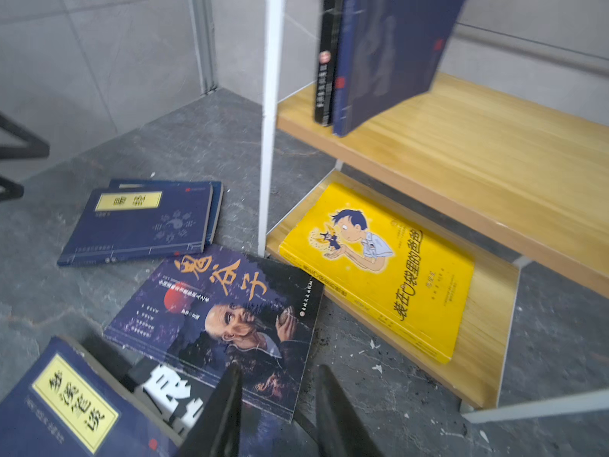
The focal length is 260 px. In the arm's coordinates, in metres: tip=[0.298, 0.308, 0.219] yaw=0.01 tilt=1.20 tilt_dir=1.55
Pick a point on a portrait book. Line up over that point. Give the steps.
Portrait book: pixel (222, 312)
Going straight down, the gripper lands at: (267, 434)
Gap right in the picture ≈ -0.056 m
Gap up in the picture ≈ 0.103 m
Picture right, in the arm's axes = (cos(yaw), sin(yaw)) = (cos(0.01), sin(0.01)) = (1.000, 0.010)
Picture up, in the arm's axes = (-sin(yaw), cos(yaw)) = (-0.010, 1.000)
Move = gap right × picture right + gap up × picture up = -0.056 × (1.000, 0.010) + 0.103 × (-0.010, 1.000) = (-0.057, 0.102) m
Goal = tip + move = (0.298, 0.308) + (-0.057, 0.102) = (0.241, 0.410) m
Distance to move = √((-0.057)² + 0.102²) = 0.117 m
Lined up before the move (within 0.02 m)? 0.117 ≥ 0.02, so no
